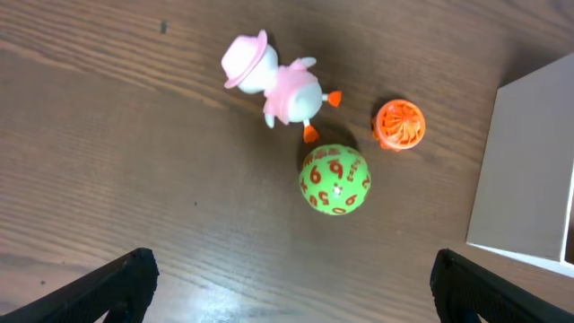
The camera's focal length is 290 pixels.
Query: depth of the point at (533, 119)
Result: 10.9 in
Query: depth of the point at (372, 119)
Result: 12.6 in
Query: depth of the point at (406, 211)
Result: 12.4 in
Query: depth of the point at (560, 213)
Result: 8.7 in
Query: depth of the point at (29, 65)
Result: 12.0 in
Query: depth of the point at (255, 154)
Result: 12.2 in
